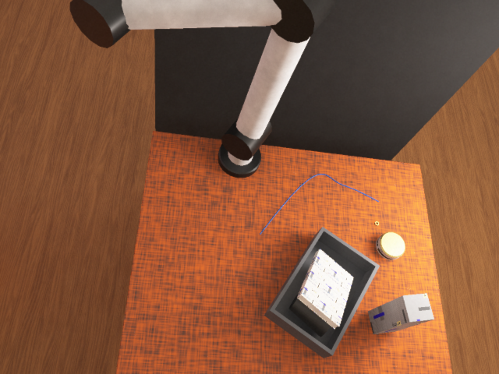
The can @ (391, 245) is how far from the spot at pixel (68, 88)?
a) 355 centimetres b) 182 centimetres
b

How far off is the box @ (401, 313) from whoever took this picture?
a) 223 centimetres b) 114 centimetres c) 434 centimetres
b

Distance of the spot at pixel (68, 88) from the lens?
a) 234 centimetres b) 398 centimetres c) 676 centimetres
a

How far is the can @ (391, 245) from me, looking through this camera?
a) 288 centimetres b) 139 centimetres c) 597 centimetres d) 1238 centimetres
b

